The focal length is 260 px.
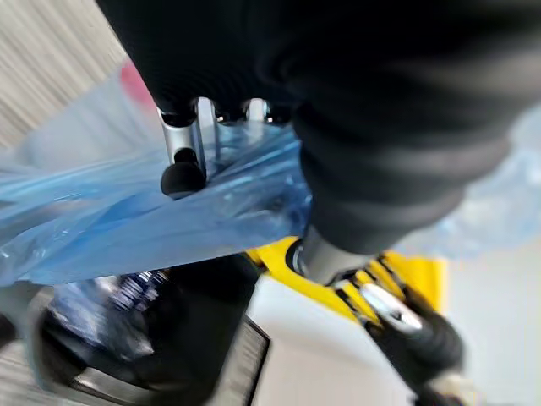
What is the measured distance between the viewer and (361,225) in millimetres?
77

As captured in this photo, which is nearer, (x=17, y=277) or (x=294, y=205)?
(x=294, y=205)

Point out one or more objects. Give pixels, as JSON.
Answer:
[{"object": "blue bag", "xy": [144, 215]}]

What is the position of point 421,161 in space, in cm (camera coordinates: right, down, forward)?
(3.0, -1.2, 5.5)

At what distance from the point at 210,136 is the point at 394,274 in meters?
0.26

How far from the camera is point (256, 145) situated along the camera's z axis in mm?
144

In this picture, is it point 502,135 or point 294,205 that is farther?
point 294,205

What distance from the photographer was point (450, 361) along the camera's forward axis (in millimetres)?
235

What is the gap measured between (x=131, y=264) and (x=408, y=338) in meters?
0.25

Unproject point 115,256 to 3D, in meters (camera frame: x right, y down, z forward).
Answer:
(-0.096, 0.023, 0.158)

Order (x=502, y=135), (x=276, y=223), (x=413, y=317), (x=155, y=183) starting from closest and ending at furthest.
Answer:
(x=502, y=135), (x=276, y=223), (x=155, y=183), (x=413, y=317)

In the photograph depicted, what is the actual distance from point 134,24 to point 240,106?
7.4 centimetres

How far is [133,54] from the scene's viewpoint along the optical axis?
0.07m

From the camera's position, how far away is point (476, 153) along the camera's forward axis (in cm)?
5.5

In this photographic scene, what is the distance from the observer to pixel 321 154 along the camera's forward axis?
65 mm

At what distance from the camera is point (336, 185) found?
70 millimetres

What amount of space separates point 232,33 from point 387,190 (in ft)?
0.17

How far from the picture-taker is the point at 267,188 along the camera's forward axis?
13.4cm
